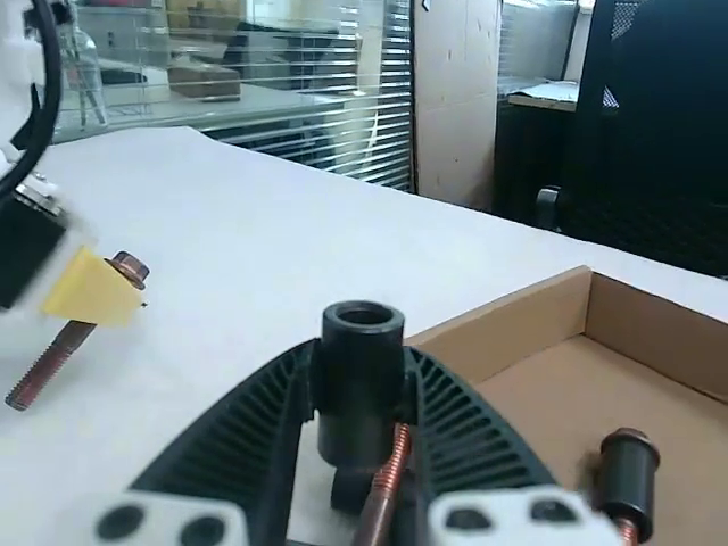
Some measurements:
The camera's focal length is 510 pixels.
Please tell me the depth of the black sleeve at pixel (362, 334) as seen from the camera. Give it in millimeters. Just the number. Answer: 112
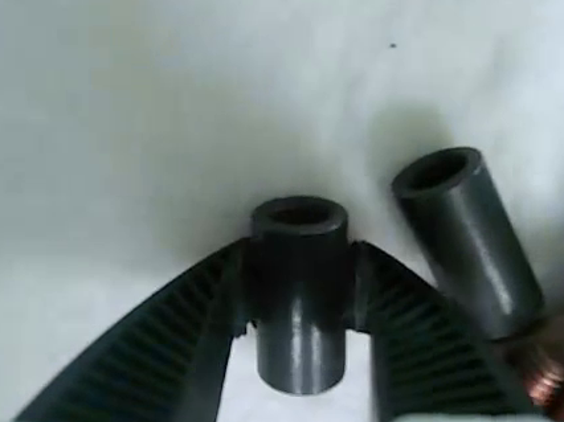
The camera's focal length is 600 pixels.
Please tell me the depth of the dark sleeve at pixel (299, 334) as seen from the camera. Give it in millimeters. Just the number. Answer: 119
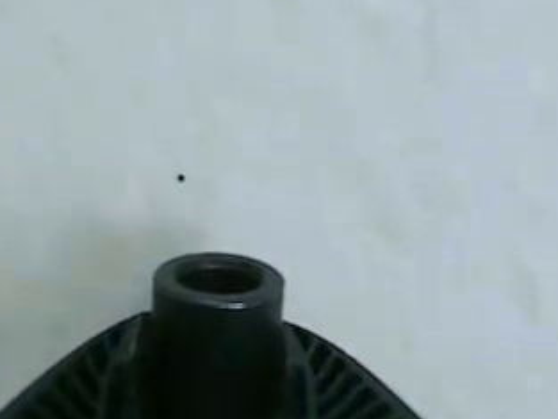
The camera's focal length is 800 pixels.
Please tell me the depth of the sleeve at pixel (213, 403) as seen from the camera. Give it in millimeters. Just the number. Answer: 115
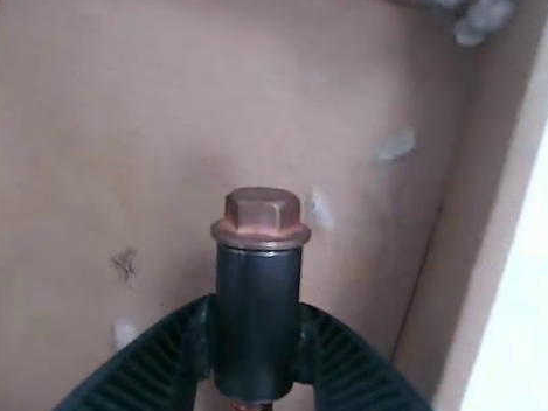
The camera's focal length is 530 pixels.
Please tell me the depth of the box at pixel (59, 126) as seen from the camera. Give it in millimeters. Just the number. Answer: 144
